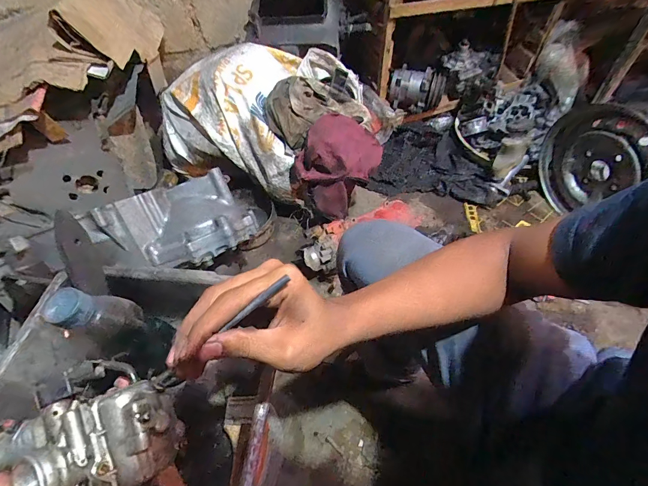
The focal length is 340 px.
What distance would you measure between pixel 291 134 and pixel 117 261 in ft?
1.677

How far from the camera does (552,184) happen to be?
1.043 m

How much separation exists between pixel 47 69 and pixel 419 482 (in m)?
1.257

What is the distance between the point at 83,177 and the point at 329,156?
68.9 cm

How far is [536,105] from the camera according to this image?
1170 mm

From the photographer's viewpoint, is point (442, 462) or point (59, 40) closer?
point (442, 462)

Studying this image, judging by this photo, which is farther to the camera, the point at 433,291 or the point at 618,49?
the point at 618,49

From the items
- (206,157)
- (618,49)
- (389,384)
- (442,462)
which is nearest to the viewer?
(442,462)

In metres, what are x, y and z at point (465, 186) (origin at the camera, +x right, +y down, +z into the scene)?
(0.456, -0.180, 1.078)

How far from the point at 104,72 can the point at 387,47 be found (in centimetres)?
83.2

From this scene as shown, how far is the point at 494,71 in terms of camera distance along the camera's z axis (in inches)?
47.92

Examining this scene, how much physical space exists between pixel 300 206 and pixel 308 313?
740 mm

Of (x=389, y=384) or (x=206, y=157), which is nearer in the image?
(x=389, y=384)

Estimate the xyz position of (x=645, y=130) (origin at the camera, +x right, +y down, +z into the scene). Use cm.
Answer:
(75.6, -26.4, 78.9)

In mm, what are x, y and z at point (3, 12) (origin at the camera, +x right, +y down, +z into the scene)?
(-947, -683, 994)

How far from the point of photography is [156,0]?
1079 mm

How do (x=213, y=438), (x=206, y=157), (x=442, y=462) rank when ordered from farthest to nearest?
(x=206, y=157) > (x=442, y=462) > (x=213, y=438)

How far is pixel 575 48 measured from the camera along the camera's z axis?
1.080m

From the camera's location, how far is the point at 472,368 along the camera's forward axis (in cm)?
46.3

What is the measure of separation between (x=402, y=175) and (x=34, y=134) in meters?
1.021

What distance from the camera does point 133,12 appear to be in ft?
3.501

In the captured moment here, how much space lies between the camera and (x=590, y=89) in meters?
1.170

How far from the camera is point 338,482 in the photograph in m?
0.692
